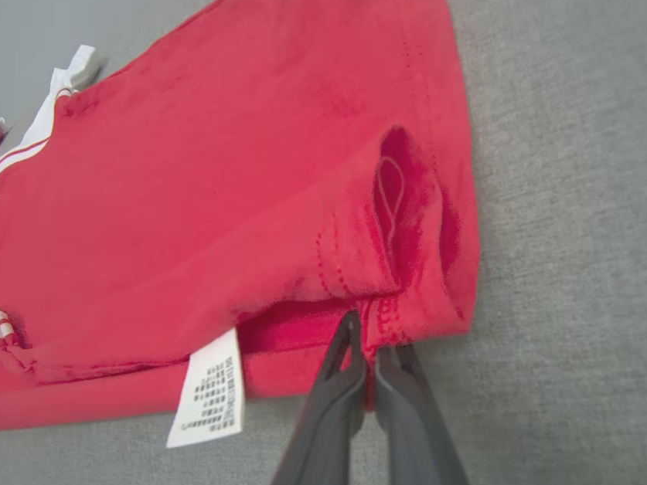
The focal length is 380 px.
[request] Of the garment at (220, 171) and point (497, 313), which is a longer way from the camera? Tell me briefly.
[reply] Looks like the garment at (220, 171).
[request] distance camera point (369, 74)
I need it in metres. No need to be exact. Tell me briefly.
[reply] Roughly 0.15 m.
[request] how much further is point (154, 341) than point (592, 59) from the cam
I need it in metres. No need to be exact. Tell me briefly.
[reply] Just about 0.05 m.
